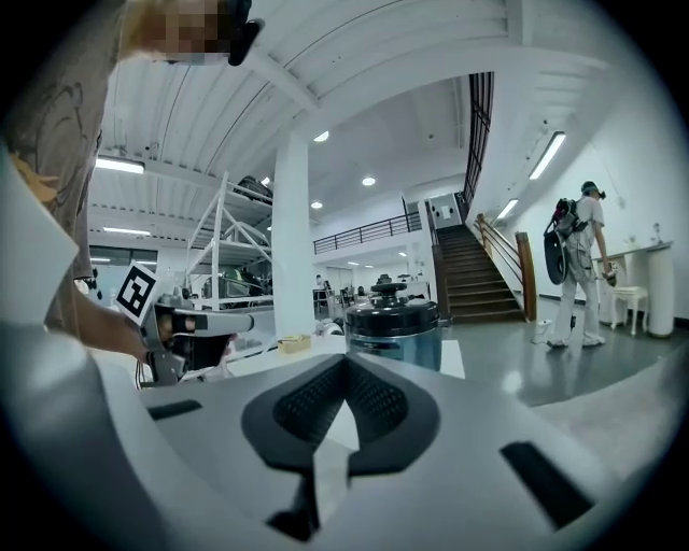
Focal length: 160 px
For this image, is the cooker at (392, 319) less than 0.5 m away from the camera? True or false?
true
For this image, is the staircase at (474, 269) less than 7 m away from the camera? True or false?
true
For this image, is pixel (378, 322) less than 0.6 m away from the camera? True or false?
true
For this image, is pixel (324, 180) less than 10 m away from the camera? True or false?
true
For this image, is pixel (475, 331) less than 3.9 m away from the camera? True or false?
true
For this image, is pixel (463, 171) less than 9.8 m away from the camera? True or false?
true
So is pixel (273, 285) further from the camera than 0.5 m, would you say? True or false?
true
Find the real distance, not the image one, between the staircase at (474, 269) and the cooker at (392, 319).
roughly 3.88 m
